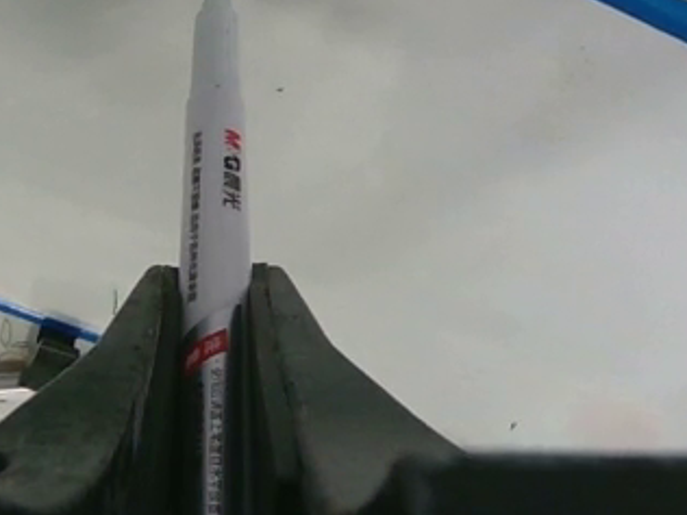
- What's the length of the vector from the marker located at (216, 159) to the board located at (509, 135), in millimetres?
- Approximately 88 mm
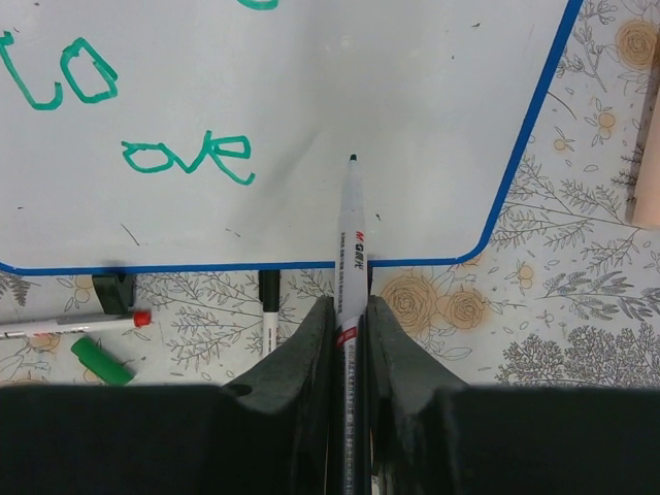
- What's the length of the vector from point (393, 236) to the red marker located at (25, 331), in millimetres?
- Approximately 236 mm
